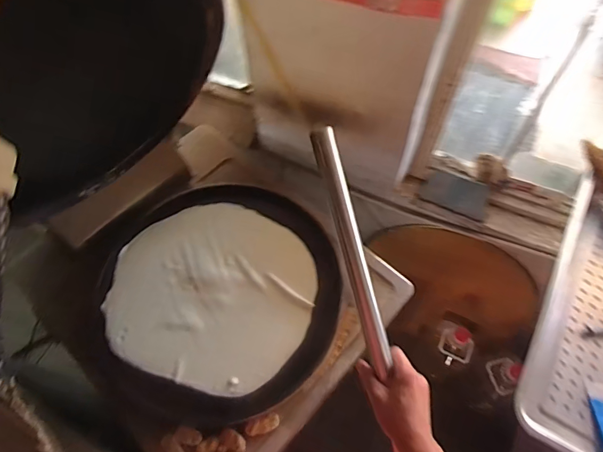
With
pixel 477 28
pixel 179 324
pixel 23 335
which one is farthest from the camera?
pixel 23 335

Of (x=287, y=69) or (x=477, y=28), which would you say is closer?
(x=477, y=28)

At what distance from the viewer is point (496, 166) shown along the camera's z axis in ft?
3.639

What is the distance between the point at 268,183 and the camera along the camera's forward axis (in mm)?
1214

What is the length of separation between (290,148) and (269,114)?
0.138 metres

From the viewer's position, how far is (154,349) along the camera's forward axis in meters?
0.867

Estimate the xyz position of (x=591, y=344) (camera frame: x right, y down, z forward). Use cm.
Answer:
(53.9, 22.0, 77.2)

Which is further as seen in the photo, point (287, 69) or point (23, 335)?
point (23, 335)

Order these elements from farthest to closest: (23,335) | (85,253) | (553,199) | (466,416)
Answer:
(23,335) → (466,416) → (553,199) → (85,253)

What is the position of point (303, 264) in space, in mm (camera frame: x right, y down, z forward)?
(5, 87, 946)

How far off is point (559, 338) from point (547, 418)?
14.7cm

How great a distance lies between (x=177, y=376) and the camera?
837 mm

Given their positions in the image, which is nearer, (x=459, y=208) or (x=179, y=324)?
(x=179, y=324)

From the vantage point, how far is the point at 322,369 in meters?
0.861

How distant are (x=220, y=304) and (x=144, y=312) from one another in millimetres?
164

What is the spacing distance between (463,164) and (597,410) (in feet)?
2.161

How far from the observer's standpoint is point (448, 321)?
148.0cm

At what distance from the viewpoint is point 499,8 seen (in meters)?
1.331

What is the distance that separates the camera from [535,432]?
67.5cm

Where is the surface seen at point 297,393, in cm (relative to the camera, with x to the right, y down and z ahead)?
(-0.8, 33.9, 84.2)

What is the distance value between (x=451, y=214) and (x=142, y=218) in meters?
0.815

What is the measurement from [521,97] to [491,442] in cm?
103.3

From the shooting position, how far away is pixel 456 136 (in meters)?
1.104
